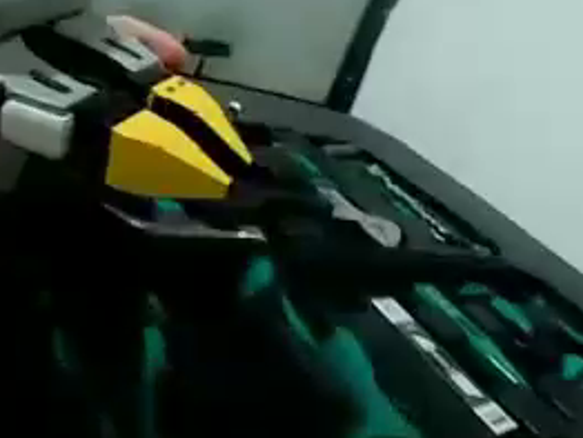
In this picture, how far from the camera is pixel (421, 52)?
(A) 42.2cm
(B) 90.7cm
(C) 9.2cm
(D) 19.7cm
B
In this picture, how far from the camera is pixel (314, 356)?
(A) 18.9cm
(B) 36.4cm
A
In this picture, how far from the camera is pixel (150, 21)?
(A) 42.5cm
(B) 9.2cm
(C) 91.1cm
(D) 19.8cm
C
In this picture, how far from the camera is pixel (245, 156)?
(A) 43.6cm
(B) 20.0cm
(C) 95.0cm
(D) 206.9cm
B
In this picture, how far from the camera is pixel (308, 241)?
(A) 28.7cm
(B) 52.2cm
A
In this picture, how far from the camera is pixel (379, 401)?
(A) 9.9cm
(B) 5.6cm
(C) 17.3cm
C
